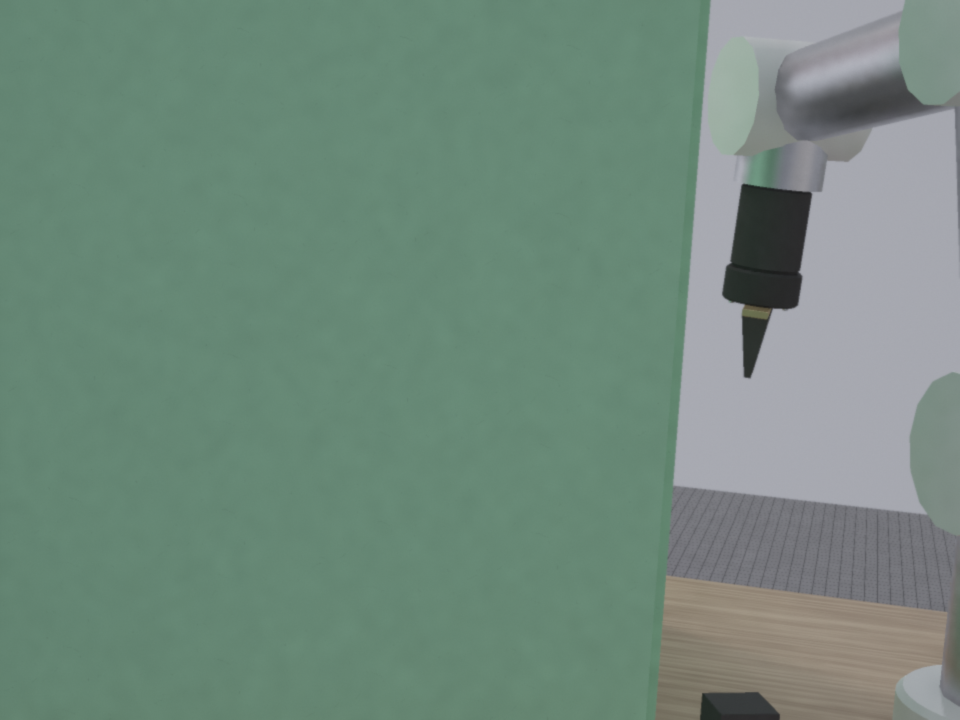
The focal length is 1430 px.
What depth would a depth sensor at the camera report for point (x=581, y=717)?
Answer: 0.788 m
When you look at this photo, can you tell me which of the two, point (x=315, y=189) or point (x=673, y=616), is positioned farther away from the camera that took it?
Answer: point (x=673, y=616)
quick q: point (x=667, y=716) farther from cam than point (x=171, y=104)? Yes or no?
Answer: yes
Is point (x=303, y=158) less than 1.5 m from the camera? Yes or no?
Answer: yes
